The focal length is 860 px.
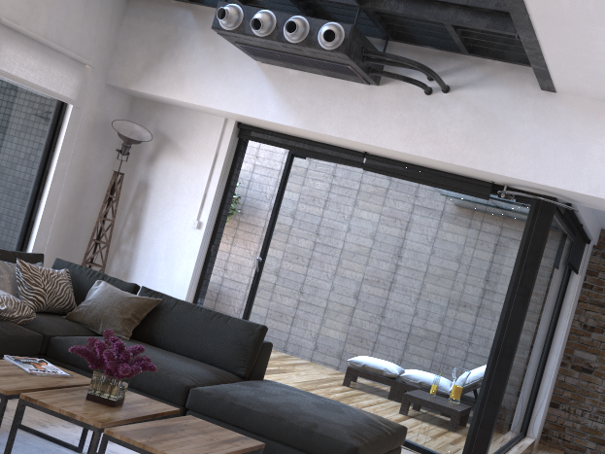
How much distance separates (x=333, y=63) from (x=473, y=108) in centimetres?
100

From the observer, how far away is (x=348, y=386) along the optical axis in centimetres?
685

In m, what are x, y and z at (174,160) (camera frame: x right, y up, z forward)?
(-1.04, 0.54, 7.10)

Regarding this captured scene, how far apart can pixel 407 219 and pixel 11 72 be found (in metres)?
3.07

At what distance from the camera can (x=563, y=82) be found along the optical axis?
17.5 ft

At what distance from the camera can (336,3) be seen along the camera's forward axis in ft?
18.3

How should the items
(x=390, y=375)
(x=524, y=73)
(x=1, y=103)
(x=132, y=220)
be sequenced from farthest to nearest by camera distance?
1. (x=132, y=220)
2. (x=390, y=375)
3. (x=1, y=103)
4. (x=524, y=73)

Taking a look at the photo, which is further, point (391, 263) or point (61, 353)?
point (391, 263)

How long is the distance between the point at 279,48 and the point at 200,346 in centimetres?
204

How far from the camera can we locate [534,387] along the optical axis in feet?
27.2

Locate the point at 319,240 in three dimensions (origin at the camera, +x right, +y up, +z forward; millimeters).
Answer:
(150, -116, 7303)

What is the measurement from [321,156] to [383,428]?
2.49 metres

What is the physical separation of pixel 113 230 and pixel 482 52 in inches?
132

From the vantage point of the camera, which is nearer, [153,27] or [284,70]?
[284,70]

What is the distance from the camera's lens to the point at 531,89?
18.6 feet

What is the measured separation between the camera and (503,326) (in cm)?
608

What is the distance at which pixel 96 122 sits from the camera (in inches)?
275

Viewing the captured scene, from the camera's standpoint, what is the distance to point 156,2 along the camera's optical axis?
22.5 feet

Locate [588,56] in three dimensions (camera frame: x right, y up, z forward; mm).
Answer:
(1574, 935, 4666)

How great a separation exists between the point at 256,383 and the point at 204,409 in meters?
0.62

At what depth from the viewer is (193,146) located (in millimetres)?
7053

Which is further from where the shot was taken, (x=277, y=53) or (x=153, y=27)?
(x=153, y=27)

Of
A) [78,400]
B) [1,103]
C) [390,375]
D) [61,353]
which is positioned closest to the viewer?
[78,400]
